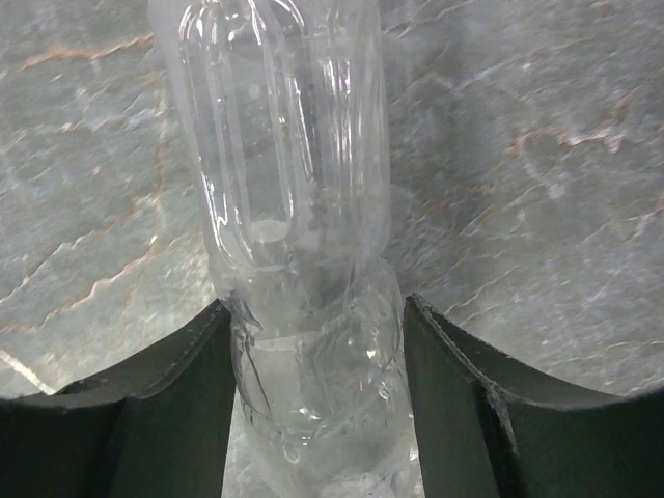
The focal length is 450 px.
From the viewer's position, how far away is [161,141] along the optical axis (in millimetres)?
179

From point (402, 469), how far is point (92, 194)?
0.167m

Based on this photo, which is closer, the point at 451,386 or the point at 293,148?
the point at 451,386

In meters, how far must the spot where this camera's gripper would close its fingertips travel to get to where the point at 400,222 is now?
0.046

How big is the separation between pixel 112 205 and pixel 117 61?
0.190 ft

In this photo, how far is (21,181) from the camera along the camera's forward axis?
0.617ft

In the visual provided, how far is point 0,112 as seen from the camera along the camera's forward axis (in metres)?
0.186

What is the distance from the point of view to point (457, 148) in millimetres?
167

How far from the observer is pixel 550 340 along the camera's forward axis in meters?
0.170

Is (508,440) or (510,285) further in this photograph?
(510,285)

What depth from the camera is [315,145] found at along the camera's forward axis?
15.7cm

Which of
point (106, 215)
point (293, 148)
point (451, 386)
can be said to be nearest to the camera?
point (451, 386)

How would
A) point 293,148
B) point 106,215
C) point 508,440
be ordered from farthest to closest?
1. point 106,215
2. point 293,148
3. point 508,440

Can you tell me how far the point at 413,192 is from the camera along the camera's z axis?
17.0 centimetres

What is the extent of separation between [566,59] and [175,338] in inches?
6.25

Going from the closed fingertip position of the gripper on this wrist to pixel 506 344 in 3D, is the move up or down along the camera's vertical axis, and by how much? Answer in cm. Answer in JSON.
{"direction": "down", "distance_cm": 2.0}

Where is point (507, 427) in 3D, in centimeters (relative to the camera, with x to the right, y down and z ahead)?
(2.4, 2.5, 6.2)

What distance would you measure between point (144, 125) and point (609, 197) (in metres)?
0.180

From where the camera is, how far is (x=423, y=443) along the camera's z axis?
11.6 cm

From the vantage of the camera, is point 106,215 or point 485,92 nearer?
point 485,92

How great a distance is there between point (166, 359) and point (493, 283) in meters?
0.125

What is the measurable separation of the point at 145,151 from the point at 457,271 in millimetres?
132

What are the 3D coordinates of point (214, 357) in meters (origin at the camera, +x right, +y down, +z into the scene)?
(-0.028, 0.026, 0.106)

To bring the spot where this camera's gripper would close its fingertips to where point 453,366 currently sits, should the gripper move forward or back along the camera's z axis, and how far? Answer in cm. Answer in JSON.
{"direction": "back", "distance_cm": 6.2}

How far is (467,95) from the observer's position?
0.539 feet

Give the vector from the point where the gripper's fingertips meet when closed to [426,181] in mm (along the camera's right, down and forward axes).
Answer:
(39, -43, 20)

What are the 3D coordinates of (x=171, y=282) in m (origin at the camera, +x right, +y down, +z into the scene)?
(-0.066, 0.014, 0.185)
